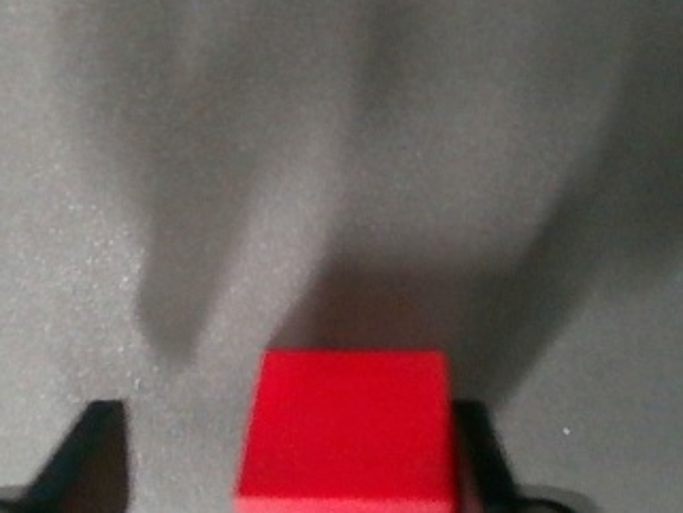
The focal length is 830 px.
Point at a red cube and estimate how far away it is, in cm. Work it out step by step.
Pixel: (347, 465)
Opposite edges: (237, 488), (454, 491)
Apparent size = √((454 - 237)² + (491 - 488)²) = 217 px
Real size ≈ 3.4 cm
Depth = focal length · real size / apparent size = 830 · 3.4 / 217 = 13.0 cm
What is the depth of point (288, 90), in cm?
13.3
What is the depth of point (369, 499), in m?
0.125
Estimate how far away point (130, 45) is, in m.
0.132
